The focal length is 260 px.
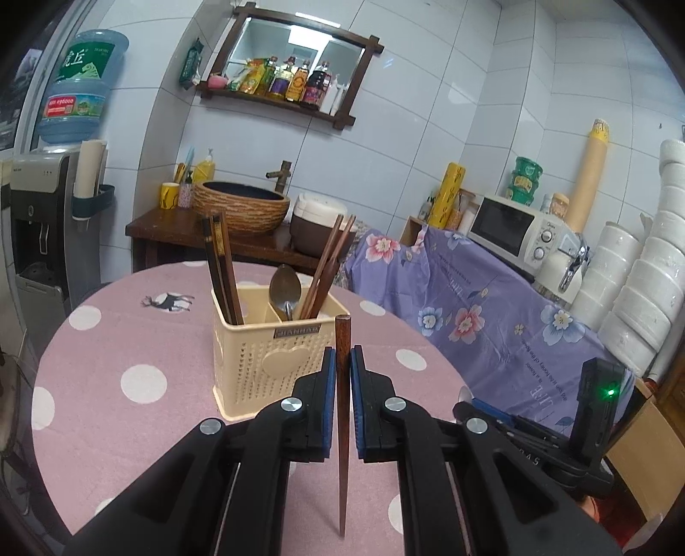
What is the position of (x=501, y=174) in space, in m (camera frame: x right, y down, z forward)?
(0.796, -0.567, 1.064)

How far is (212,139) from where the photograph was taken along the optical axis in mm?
974

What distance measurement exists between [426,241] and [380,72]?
0.939m

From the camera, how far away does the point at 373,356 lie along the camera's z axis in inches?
19.69

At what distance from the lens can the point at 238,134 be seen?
1003 millimetres

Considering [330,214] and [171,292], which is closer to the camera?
[171,292]

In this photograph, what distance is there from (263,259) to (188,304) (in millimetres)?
443

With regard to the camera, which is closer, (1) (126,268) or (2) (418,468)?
(2) (418,468)

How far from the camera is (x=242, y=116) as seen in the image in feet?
3.167

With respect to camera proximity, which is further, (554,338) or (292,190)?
(292,190)

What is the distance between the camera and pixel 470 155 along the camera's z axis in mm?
1266

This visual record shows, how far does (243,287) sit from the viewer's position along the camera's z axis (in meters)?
0.275

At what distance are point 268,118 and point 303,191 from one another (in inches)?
16.43

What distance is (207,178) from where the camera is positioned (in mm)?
1004

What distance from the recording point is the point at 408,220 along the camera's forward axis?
4.772 ft

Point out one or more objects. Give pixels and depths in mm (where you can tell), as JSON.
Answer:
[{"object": "chopstick", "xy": [341, 428]}, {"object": "holder", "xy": [274, 359], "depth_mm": 259}]

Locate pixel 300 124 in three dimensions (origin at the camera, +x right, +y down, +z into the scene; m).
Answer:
(-0.201, -0.769, 1.063)

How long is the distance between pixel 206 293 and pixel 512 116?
157.1 cm
